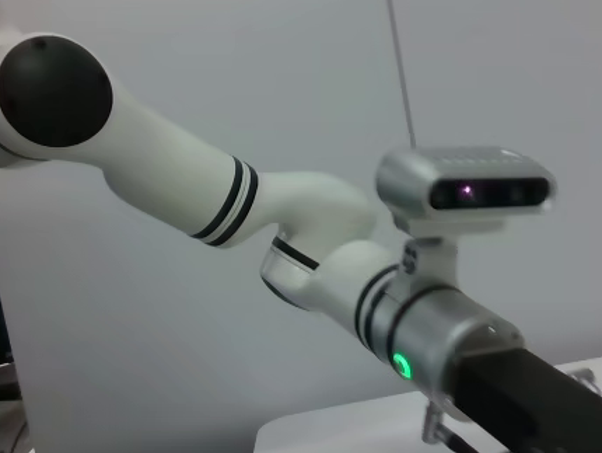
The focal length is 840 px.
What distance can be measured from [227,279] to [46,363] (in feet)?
0.661

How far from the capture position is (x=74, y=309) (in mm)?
865

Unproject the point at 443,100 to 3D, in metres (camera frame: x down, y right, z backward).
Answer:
(-0.124, 0.140, -0.828)

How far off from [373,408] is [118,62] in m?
0.415

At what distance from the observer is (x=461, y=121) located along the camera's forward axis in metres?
0.831

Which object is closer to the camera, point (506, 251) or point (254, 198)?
point (254, 198)

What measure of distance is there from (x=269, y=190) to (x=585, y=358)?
1.491 feet

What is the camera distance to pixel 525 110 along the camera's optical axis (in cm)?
82.8

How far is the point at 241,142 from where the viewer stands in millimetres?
838

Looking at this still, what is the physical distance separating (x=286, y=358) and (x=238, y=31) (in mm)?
330

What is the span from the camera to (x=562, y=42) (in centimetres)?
81.6

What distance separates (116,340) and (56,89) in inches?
17.25

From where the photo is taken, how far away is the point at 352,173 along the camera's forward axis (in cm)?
84.1

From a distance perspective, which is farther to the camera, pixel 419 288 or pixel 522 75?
pixel 522 75

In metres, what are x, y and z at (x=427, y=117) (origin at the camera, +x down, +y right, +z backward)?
(-0.108, 0.125, -0.831)

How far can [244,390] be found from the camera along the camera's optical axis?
87.5 centimetres

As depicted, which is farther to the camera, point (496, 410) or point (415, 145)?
point (415, 145)

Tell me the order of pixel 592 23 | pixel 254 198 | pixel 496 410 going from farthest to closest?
pixel 592 23 → pixel 254 198 → pixel 496 410

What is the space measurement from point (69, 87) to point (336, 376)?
0.482 meters

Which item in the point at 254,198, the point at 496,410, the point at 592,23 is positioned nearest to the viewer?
the point at 496,410

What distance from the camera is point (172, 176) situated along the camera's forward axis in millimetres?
531

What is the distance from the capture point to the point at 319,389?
0.873 meters

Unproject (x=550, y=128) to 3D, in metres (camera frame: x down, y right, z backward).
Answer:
(-0.097, 0.247, -0.830)
